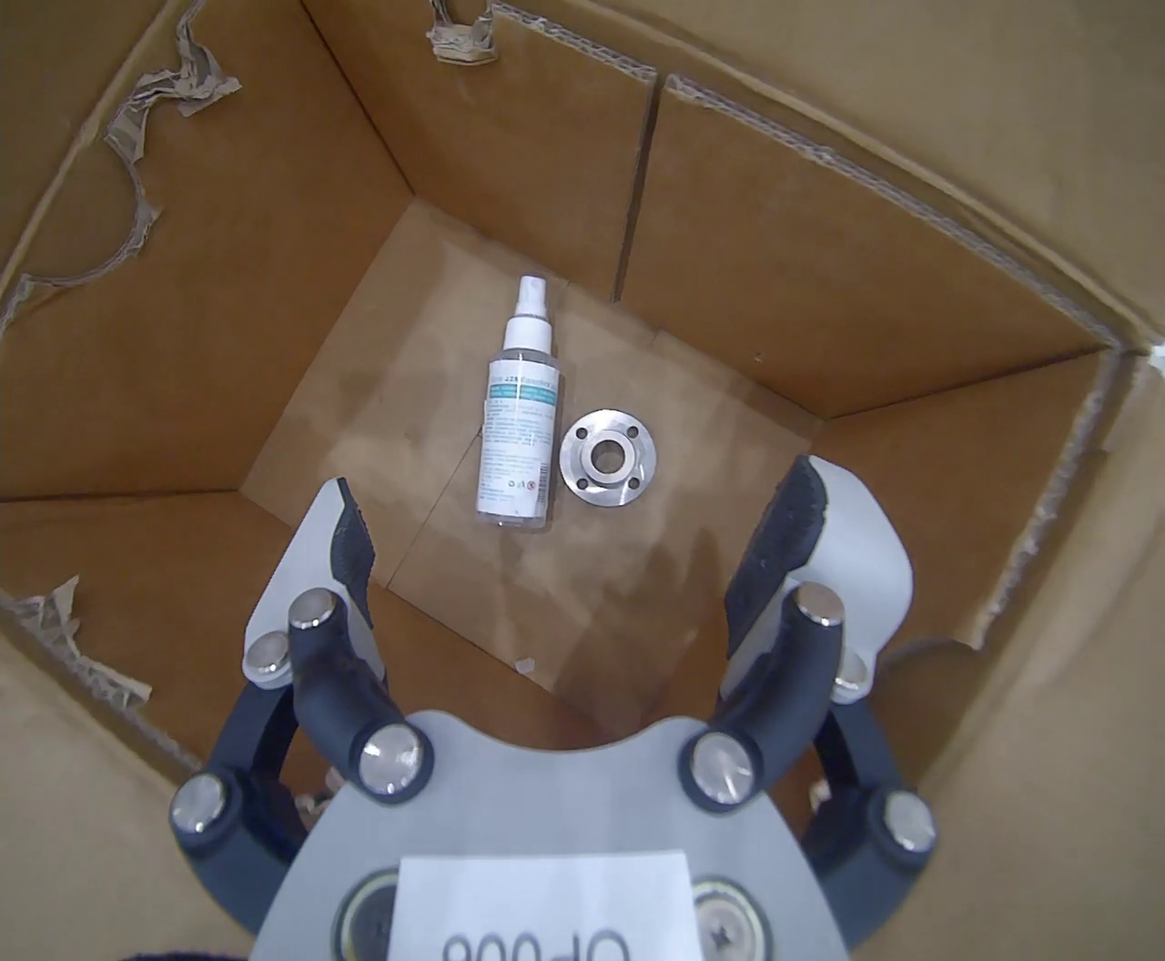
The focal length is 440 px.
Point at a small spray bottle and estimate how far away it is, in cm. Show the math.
Pixel: (521, 419)
Edges: (485, 398), (560, 405)
Size in pixels = sqrt((560 - 485)^2 + (405 - 398)^2) = 75 px
Actual size: about 4.0 cm
Distance from the camera = focal length * actual size / size in pixels = 440 * 4.0 / 75 = 23.5 cm
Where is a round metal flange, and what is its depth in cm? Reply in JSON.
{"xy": [607, 458], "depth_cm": 25.9}
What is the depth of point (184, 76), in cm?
13.0
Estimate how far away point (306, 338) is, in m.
0.253
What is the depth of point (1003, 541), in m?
0.108
